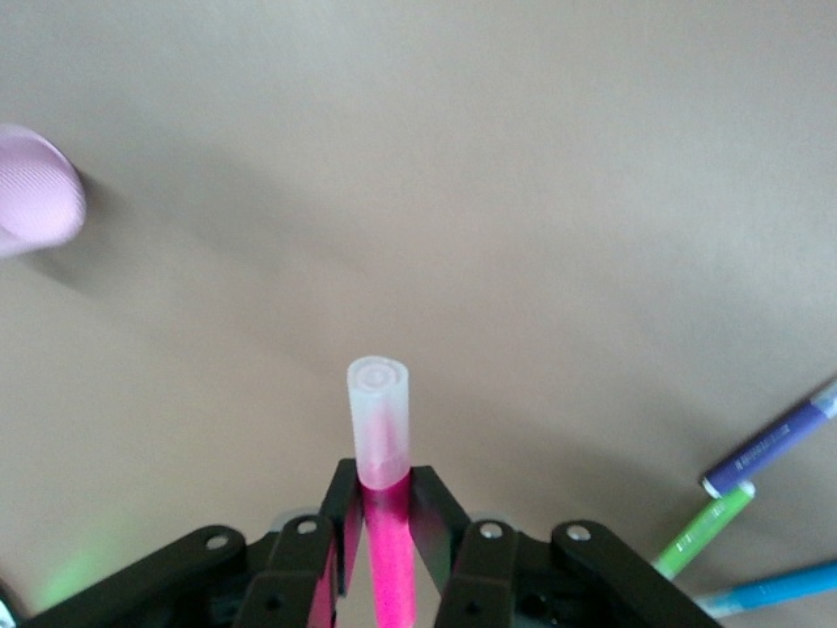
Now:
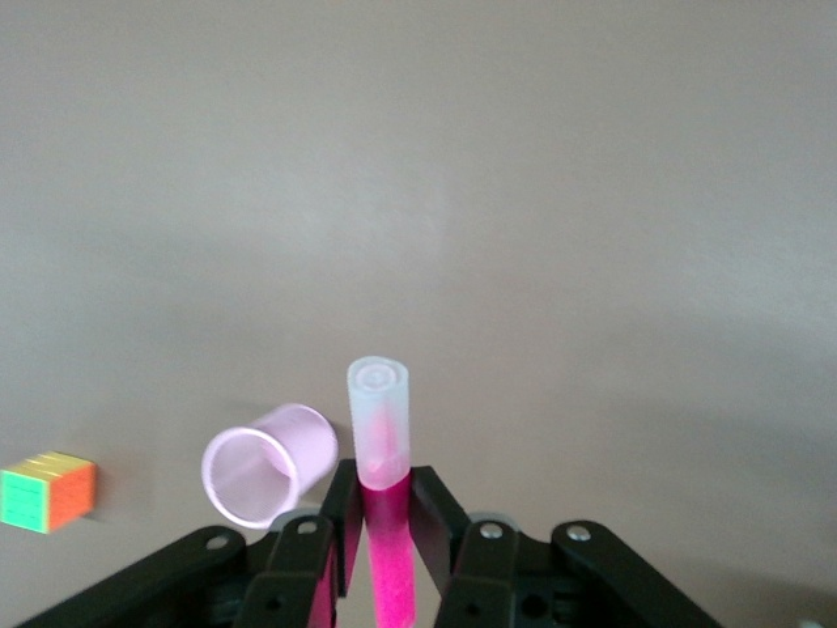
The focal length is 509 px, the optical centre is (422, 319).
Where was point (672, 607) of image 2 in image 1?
on the gripper
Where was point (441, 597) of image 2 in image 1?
on the gripper
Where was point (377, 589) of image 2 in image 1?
moved
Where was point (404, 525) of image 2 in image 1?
moved
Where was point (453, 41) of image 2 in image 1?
out of view
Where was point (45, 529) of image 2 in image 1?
out of view
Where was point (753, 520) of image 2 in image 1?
[570, 412]
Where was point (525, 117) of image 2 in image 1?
out of view
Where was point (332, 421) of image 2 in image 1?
[80, 169]
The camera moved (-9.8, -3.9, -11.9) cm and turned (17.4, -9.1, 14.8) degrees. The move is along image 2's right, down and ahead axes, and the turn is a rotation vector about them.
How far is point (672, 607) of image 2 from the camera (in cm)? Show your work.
Same point in image 1: it moves with the camera, so can't triangulate
Depth by eye ~ 8.9 cm
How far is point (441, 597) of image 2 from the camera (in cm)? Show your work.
Same point in image 1: it moves with the camera, so can't triangulate
Depth by eye ~ 9.0 cm
